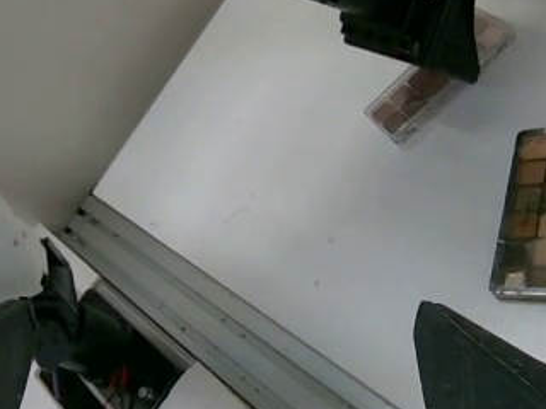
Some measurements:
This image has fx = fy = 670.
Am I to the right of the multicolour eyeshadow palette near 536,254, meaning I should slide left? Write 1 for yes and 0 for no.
0
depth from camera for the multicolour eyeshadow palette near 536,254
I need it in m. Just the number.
0.441
